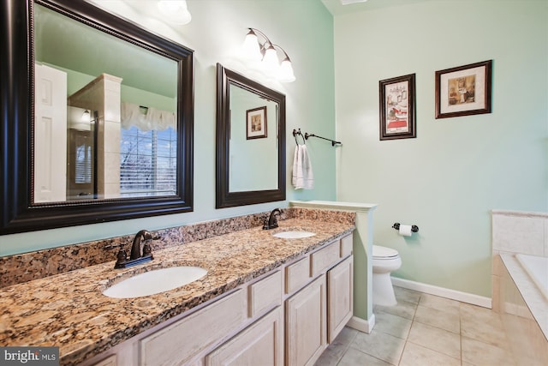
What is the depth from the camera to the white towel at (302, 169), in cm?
219.1
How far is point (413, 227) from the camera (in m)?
2.47
